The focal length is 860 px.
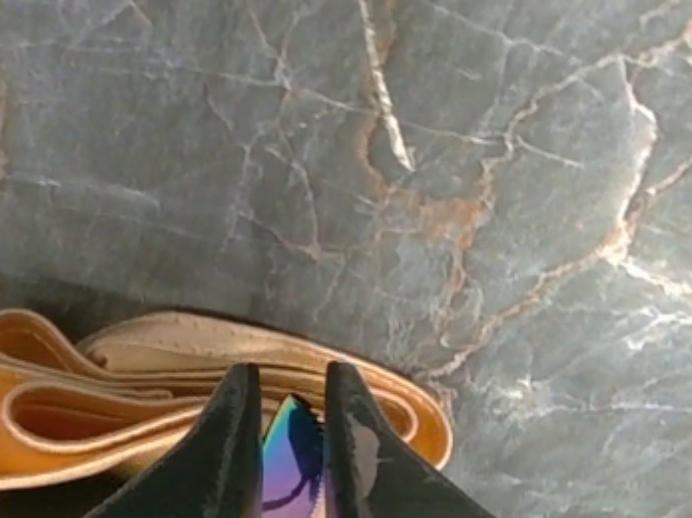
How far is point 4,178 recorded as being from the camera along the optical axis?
0.14 m

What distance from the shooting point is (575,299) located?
151 millimetres

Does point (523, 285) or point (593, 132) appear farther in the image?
point (523, 285)

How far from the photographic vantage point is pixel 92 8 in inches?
4.37

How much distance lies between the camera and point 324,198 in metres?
0.14

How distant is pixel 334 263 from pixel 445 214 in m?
0.02

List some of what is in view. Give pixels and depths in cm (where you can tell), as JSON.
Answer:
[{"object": "napkin case", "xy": [44, 411], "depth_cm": 15.3}, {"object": "iridescent utensil", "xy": [292, 483]}]

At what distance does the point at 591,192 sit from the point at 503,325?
3.5cm

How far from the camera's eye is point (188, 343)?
0.16 m

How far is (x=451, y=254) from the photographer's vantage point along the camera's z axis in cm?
14.4

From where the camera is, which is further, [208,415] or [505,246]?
[505,246]

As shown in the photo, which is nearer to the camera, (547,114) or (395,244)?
(547,114)

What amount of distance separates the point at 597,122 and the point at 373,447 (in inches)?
2.20

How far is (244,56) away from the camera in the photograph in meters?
0.12

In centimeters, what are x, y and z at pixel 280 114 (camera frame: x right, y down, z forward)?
(-0.9, -2.1, 12.3)

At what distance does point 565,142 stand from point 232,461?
6.6 centimetres

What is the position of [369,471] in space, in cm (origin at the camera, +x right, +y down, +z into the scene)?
(0.2, 2.3, 9.4)

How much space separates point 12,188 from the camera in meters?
0.14
